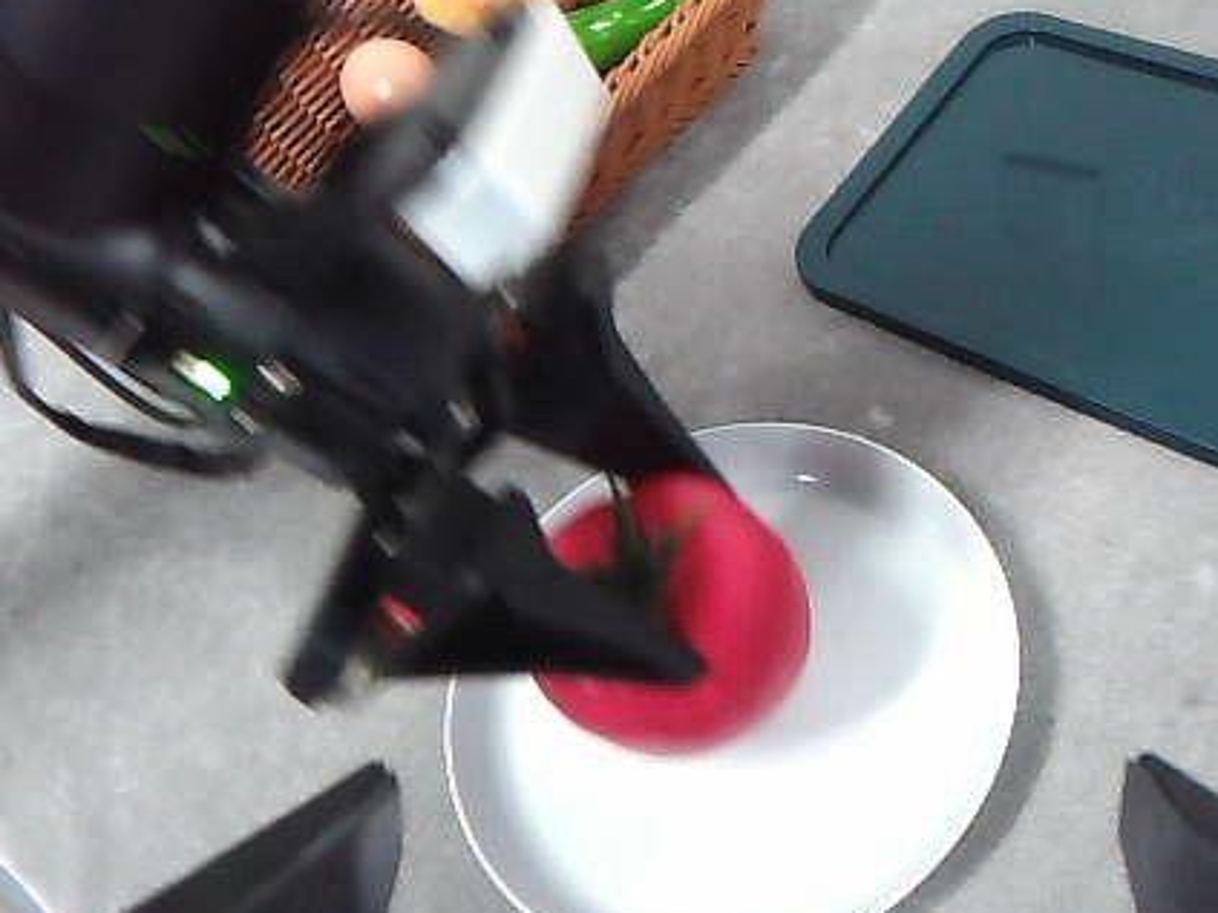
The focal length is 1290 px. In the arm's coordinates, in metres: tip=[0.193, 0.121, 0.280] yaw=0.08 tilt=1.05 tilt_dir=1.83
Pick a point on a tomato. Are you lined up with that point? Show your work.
Tomato: at (727, 591)
Going straight down, the gripper lands: below the picture
Gap right in the picture ≈ -0.059 m
Gap up in the picture ≈ 0.137 m
Picture right, in the arm's axes = (cos(yaw), sin(yaw)) = (cos(0.08), sin(0.08)) = (0.997, 0.080)
Picture up, in the arm's axes = (-sin(yaw), cos(yaw)) = (-0.080, 0.997)
Move = gap right × picture right + gap up × picture up = -0.059 × (0.997, 0.080) + 0.137 × (-0.080, 0.997) = (-0.070, 0.132) m
Goal = tip + move = (0.193, 0.121) + (-0.070, 0.132) = (0.123, 0.253) m
Length of the move = √((-0.070)² + 0.132²) = 0.149 m
Lined up (within 0.02 m)? 0.149 ≥ 0.02, so no
